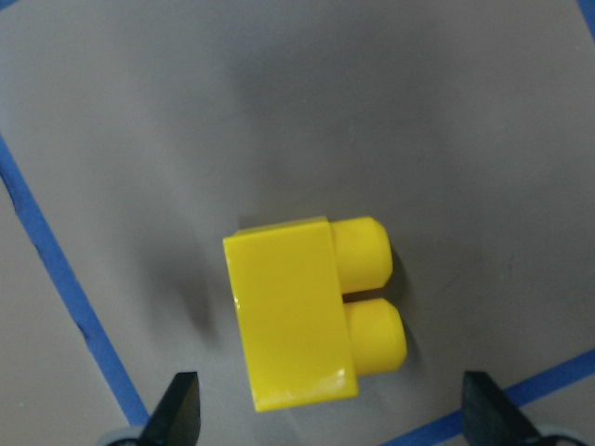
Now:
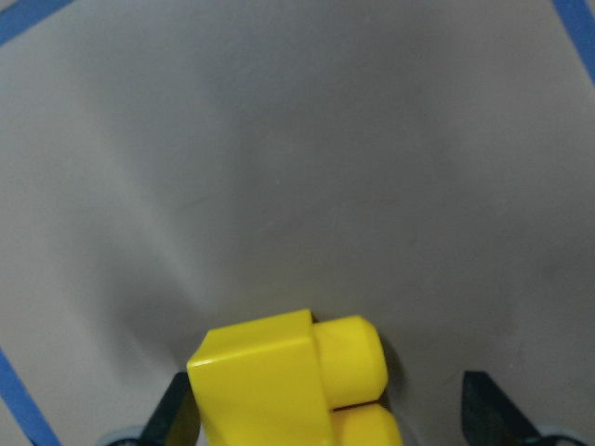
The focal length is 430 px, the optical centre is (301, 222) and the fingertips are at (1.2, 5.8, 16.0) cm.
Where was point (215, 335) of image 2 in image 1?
[244, 230]
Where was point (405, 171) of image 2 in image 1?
[417, 98]
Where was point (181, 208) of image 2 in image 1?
[204, 129]
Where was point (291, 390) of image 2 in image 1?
[310, 270]
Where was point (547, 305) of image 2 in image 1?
[535, 224]
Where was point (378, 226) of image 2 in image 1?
[390, 144]
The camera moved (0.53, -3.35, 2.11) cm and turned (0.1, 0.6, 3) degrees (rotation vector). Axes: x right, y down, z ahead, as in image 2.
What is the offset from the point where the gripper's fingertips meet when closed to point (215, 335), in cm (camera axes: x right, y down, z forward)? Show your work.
Same point in image 1: (244, 230)
Lens distortion: small
With the camera's turn undone = (244, 230) rotated by (-0.1, -0.6, -3) degrees = (240, 234)
Parallax in y = 234 - 335 = -101 px
Pixels from centre = 234 - 222 = 12 px
Depth = (focal length * move down - pixels from centre * move ahead) / parallax = (430 * (-3.35) - 12 * 2.11) / (-101) = (-1440.5 - 25.32) / (-101) = -1465.82 / (-101) = 14.5 cm
Right of the camera = (x - centre x) * depth / focal length = (215 - 301) * 14.5 / 430 = -2.9 cm
Down from the camera = (y - centre y) * depth / focal length = (335 - 222) * 14.5 / 430 = 3.8 cm
From the fingertips = (right, down, depth) - fingertips = (-2.9, 3.8, 14.5) - (1.2, 5.8, 16.0) = (-4.1, -2.0, -1.5) cm
If I closed now, would that point be between the fingertips? no
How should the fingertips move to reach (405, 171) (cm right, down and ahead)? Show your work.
Same point in image 1: (417, 98)
Lens distortion: small
With the camera's turn undone = (417, 98) rotated by (-0.1, -0.6, -3) degrees = (406, 93)
Parallax in y = 93 - 171 = -78 px
Pixels from centre = 93 - 222 = -129 px
Depth = (focal length * move down - pixels from centre * move ahead) / parallax = (430 * (-3.35) - (-129) * 2.11) / (-78) = (-1440.5 - (-272.19)) / (-78) = -1168.31 / (-78) = 15.0 cm
Right of the camera = (x - centre x) * depth / focal length = (405 - 301) * 15.0 / 430 = 3.6 cm
Down from the camera = (y - centre y) * depth / focal length = (171 - 222) * 15.0 / 430 = -1.8 cm
From the fingertips = (right, down, depth) - fingertips = (3.6, -1.8, 15.0) - (1.2, 5.8, 16.0) = (2.4, -7.6, -1.0) cm
If I closed now, would that point be between the fingertips? no
